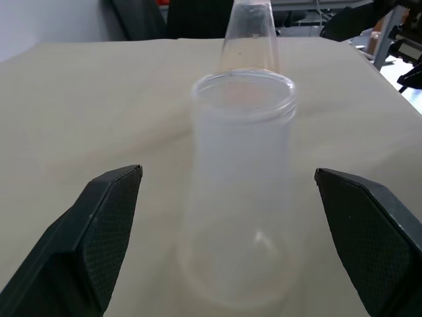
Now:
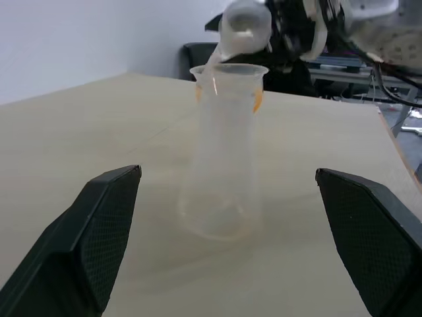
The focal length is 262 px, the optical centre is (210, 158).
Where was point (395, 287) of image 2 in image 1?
on the gripper
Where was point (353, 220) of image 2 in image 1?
on the gripper
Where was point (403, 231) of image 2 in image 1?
on the gripper
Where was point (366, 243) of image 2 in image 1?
on the gripper
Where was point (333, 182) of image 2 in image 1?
on the gripper
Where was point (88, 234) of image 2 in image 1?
on the gripper
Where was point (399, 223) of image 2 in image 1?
on the gripper
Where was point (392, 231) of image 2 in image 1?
on the gripper
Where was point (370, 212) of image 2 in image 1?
on the gripper
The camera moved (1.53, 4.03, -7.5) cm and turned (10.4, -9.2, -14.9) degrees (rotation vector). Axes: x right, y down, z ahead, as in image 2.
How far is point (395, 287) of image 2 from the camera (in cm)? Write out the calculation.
Match in image 1: it moves with the camera, so can't triangulate
Depth by eye ~ 6.1 cm
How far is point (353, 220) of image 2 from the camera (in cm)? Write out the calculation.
Match in image 1: it moves with the camera, so can't triangulate
Depth by eye ~ 7.7 cm
